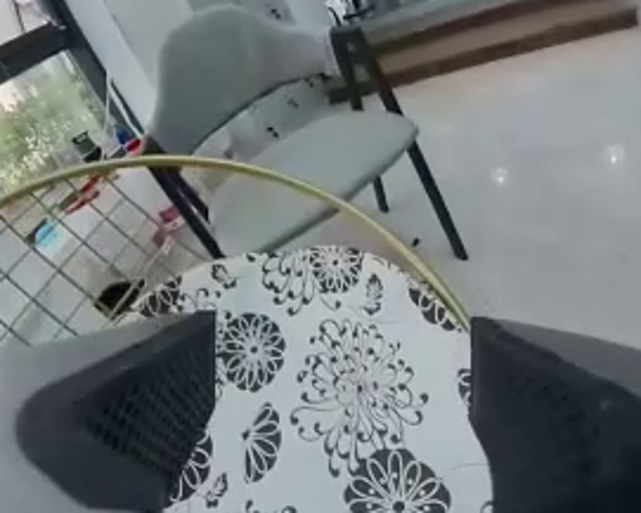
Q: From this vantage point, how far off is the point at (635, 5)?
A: ~109.7 cm
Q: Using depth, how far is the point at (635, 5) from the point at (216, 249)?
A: ~213.7 cm
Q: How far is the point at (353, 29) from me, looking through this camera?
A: ~60.6 cm
